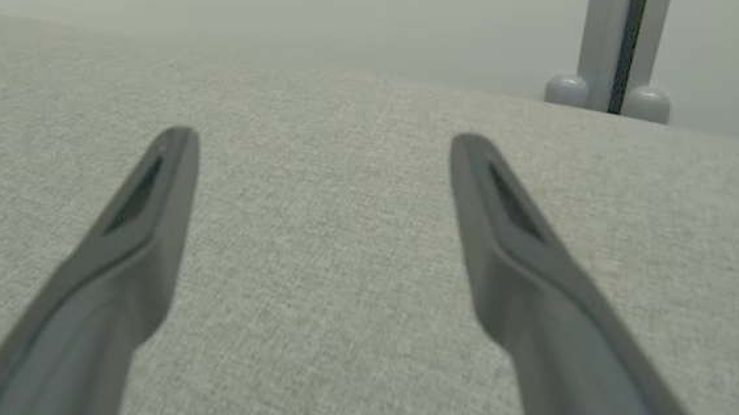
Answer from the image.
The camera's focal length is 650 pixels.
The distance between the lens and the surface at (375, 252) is 23.7 cm.
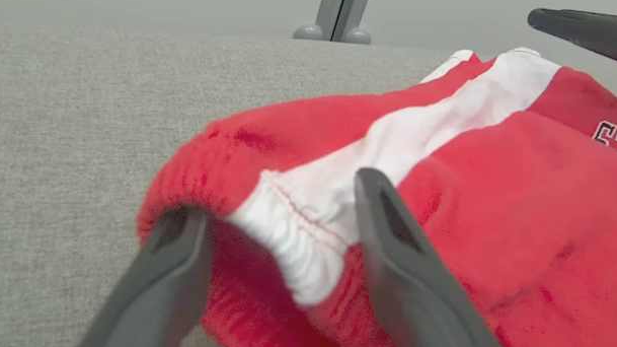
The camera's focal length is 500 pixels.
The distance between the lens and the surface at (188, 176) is 9.3 cm.
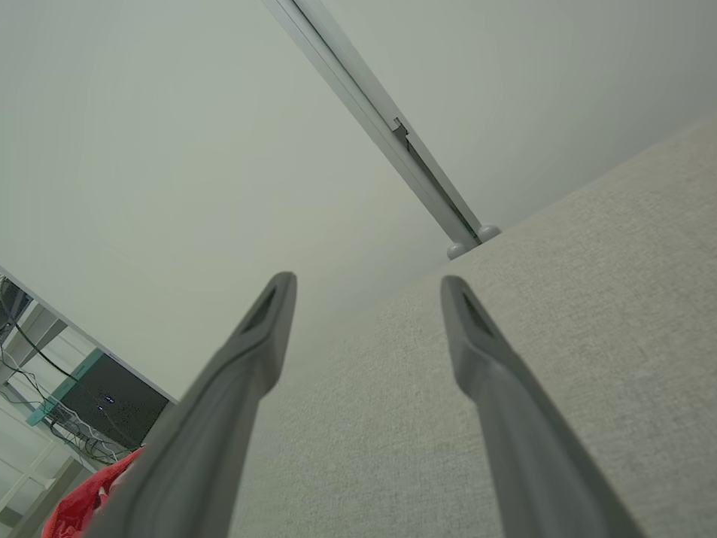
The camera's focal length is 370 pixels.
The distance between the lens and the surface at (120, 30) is 60.3 cm.
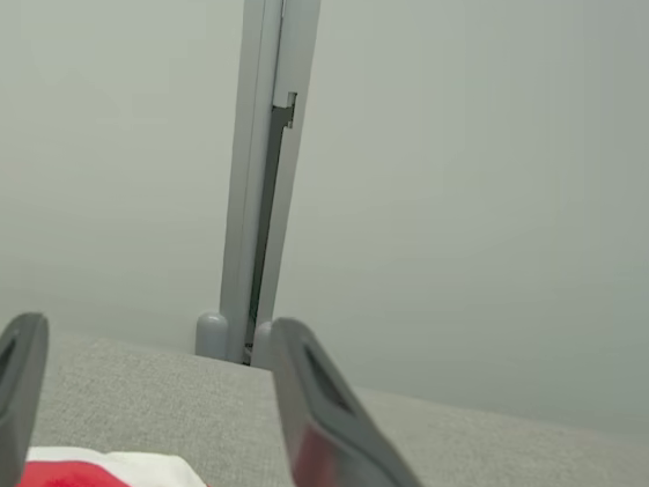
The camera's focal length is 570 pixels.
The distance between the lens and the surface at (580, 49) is 54.3 cm.
